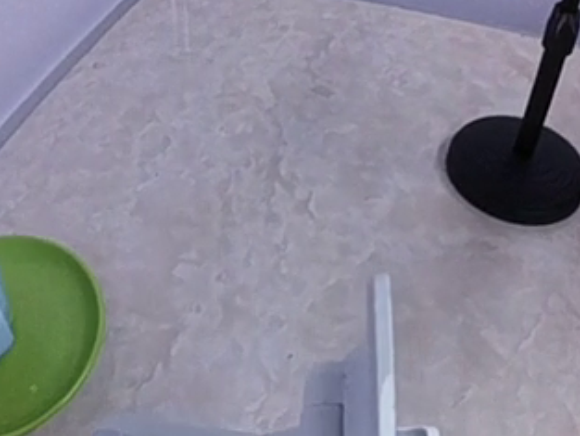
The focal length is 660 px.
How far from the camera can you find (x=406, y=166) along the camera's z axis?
0.497m

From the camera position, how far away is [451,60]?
0.601 metres

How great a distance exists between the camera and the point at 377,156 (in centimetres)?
50.3

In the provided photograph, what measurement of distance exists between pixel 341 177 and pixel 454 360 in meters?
0.171

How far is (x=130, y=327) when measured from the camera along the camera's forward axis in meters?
0.395

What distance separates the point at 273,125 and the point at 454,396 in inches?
10.53

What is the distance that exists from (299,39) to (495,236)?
0.288 meters

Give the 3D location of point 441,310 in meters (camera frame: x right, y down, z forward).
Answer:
(0.096, 0.059, 0.404)

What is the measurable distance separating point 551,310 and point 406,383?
11.4cm

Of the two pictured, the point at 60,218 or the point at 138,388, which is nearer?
the point at 138,388

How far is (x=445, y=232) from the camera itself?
45.0cm

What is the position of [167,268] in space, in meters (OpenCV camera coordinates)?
(-0.081, 0.032, 0.428)

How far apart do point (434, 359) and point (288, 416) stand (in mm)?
95

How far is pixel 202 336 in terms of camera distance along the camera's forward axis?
0.390 metres

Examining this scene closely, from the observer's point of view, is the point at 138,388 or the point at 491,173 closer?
the point at 138,388

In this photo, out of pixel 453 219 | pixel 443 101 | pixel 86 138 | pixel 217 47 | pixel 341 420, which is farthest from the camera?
pixel 217 47

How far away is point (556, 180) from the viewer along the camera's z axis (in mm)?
464

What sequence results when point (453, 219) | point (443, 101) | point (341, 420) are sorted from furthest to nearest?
point (443, 101), point (453, 219), point (341, 420)

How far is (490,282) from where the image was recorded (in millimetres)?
419

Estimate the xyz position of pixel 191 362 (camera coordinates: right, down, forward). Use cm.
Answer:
(-5.9, 8.5, 37.9)

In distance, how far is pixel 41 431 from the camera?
34.4 centimetres

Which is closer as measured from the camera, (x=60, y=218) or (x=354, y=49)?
(x=60, y=218)

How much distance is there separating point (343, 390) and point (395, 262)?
325mm
